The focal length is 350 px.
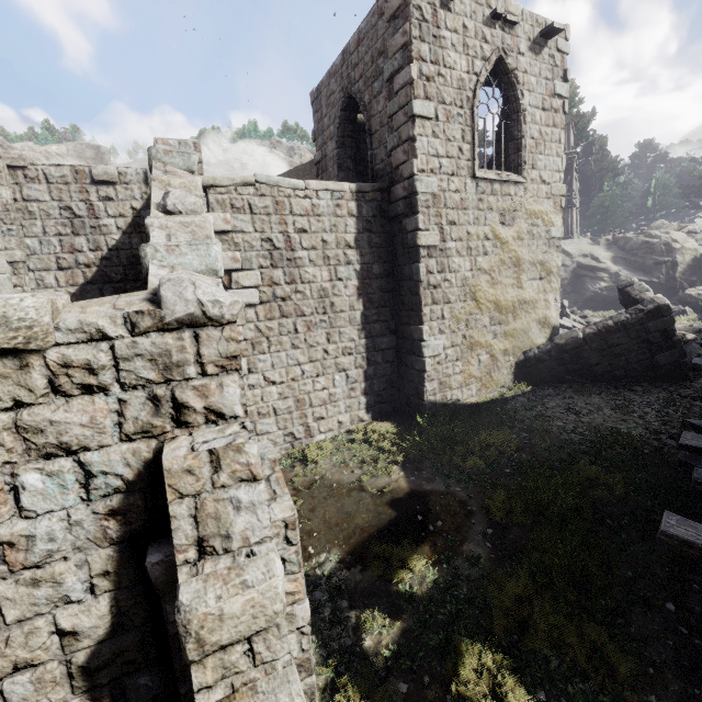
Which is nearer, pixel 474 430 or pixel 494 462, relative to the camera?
pixel 494 462

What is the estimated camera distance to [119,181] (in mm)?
10516

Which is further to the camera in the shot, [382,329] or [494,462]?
[382,329]

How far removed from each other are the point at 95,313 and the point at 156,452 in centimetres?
136

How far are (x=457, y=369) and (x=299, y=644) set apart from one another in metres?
7.79

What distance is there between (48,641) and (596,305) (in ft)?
94.3

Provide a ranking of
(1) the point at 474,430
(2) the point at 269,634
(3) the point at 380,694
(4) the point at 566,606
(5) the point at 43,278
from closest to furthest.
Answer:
(2) the point at 269,634 → (3) the point at 380,694 → (4) the point at 566,606 → (1) the point at 474,430 → (5) the point at 43,278

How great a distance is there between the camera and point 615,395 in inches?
401

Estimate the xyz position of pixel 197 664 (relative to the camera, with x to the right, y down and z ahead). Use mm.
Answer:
(-1217, 2490, 2791)

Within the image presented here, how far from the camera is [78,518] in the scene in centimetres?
312

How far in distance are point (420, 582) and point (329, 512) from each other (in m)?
2.29

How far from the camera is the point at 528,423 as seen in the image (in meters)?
9.44

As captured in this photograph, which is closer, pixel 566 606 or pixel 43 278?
pixel 566 606

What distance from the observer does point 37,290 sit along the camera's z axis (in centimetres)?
1015

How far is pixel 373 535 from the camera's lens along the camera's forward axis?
261 inches

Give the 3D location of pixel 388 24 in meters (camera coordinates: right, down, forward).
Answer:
(0.95, -8.15, 8.77)

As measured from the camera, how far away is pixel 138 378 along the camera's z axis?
3.14 m

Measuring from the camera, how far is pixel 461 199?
9453mm

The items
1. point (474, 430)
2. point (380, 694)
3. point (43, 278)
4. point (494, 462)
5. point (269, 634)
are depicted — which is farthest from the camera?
point (43, 278)

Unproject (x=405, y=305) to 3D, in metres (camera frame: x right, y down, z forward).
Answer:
(1.53, -1.28, 9.88)

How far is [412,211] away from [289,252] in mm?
3347

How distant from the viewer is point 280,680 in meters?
2.89

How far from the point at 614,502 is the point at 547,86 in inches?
452
